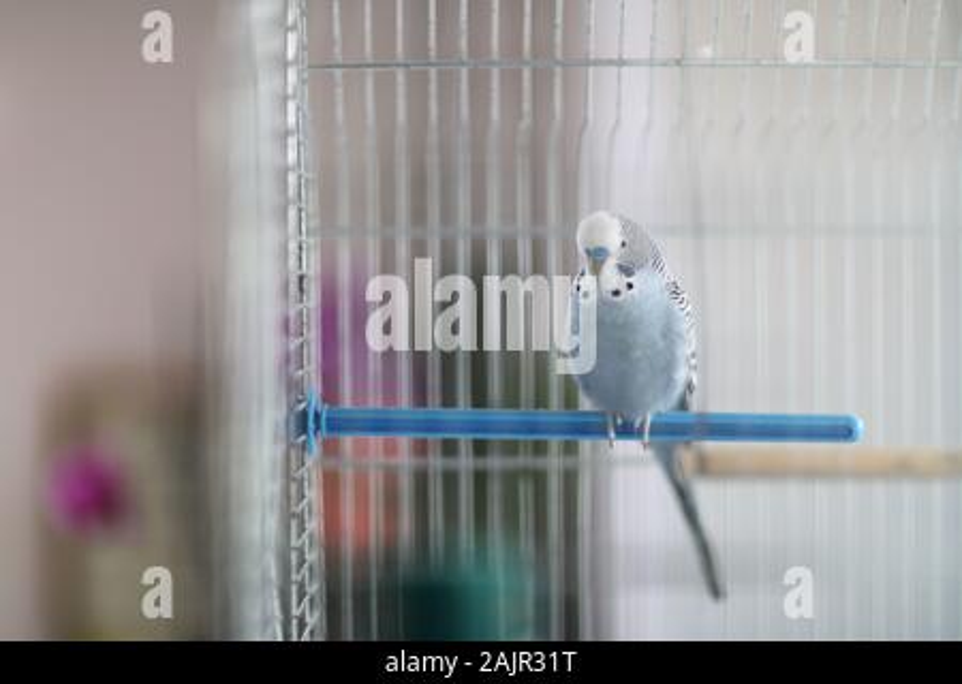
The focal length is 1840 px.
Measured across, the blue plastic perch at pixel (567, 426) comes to 11 millimeters.
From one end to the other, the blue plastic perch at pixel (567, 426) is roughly 227 millimeters.
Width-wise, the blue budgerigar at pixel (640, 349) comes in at 53 millimeters.
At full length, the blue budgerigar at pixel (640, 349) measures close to 173 millimeters.
